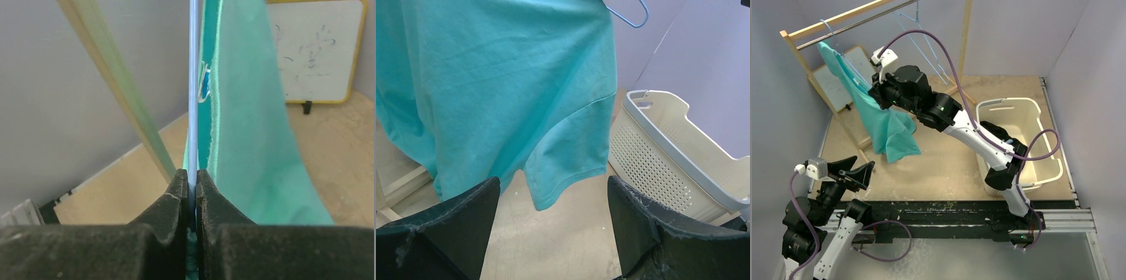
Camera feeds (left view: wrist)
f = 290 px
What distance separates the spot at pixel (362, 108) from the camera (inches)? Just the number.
24.4
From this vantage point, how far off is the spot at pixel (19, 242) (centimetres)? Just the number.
3.4
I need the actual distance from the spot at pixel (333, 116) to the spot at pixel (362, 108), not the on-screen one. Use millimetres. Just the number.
66
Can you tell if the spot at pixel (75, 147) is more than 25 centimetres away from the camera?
Yes.
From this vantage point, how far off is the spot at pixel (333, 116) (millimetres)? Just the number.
622
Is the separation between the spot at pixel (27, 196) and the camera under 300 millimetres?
No.
